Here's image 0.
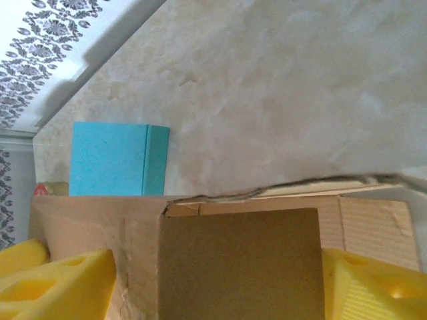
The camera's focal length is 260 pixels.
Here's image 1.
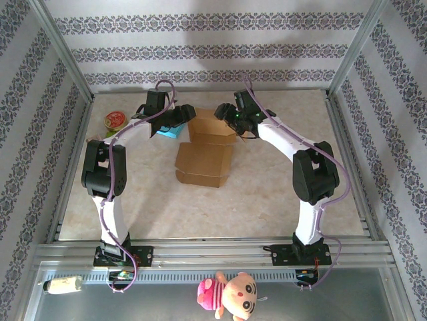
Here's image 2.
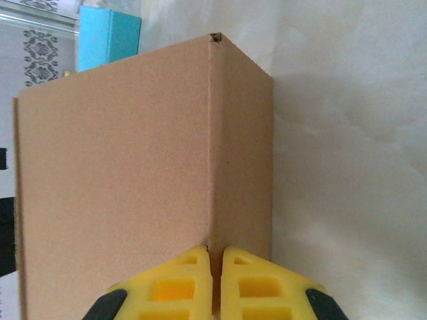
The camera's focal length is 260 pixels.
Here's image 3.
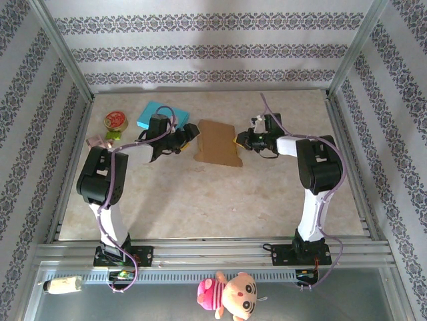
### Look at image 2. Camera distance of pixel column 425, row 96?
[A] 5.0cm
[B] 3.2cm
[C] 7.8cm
C

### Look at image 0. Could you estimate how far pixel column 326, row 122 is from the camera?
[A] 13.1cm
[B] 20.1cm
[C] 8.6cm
B

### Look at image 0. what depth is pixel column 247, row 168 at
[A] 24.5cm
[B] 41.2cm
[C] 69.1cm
A

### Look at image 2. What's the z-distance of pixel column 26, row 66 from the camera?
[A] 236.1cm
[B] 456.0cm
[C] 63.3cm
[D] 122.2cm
C

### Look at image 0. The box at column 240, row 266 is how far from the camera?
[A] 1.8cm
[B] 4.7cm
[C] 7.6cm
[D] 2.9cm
C

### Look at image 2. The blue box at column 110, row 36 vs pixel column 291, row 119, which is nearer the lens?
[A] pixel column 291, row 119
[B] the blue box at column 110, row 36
A

